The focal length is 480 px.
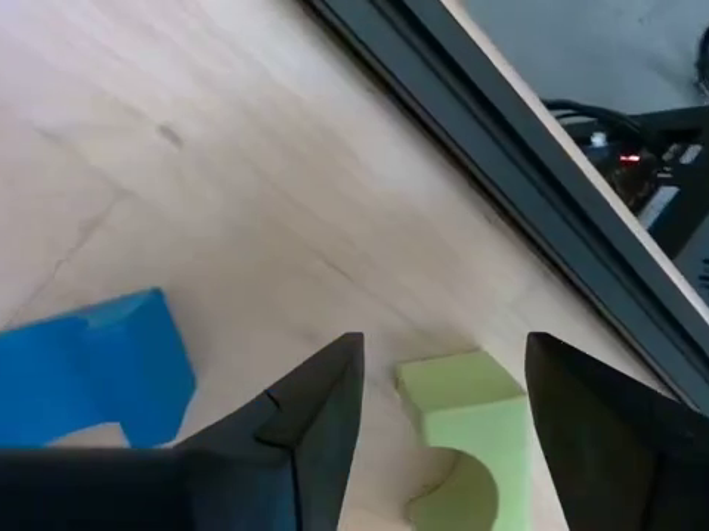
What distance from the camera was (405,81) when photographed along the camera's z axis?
111 mm

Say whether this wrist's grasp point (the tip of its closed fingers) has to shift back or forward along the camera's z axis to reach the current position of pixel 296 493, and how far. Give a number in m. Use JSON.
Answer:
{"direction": "back", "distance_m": 0.047}

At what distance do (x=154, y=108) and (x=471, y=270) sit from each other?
0.094 meters

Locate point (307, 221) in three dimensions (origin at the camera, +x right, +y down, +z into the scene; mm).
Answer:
(-12, -12, 130)

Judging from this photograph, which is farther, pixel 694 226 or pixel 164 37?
pixel 694 226

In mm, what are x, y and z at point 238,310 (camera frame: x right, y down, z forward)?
(-31, 12, 133)

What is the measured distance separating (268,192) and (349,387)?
2.43 inches

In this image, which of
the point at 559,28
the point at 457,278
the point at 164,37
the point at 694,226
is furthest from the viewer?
the point at 559,28

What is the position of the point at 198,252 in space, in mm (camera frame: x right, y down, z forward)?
(-40, -3, 129)

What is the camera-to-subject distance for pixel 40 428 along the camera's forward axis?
0.121 metres

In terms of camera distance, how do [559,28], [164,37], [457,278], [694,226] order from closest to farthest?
[164,37], [457,278], [694,226], [559,28]

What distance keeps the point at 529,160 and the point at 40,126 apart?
0.387 feet

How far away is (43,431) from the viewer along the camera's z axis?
0.397 feet

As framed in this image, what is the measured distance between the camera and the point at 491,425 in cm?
11.8

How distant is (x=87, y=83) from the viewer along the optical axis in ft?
0.383

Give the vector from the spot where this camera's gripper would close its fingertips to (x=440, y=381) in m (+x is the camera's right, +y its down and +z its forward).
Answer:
(0.003, 0.013, 0.023)

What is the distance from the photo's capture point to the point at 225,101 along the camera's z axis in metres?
0.121

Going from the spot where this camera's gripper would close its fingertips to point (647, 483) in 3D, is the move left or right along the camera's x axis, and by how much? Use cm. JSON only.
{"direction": "right", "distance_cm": 1.7}

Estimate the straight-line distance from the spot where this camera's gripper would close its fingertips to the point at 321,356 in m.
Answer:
0.032

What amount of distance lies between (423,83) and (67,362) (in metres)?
0.108

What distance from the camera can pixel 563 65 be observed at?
0.920 meters

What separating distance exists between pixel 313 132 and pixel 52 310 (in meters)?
0.081

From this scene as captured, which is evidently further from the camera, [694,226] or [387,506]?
[694,226]

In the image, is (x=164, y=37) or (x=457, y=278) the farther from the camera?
(x=457, y=278)

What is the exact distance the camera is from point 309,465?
0.066m

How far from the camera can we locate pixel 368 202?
0.428 ft

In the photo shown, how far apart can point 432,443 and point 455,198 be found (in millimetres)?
66
